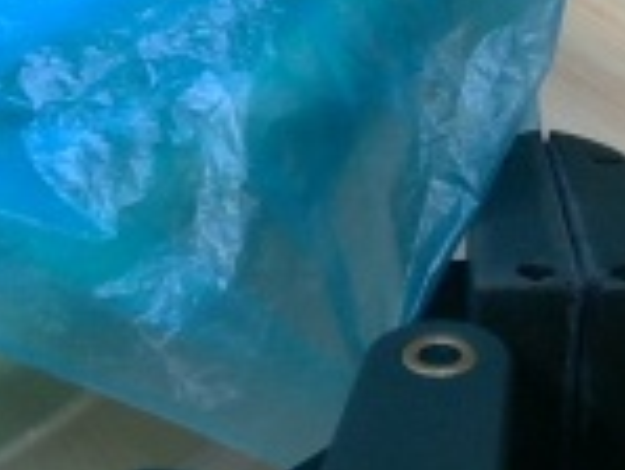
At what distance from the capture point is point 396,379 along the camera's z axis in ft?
0.230

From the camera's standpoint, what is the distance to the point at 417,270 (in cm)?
10.2

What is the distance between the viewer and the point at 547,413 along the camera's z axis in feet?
0.258

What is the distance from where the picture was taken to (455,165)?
10.2cm

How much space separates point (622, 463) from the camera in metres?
0.078
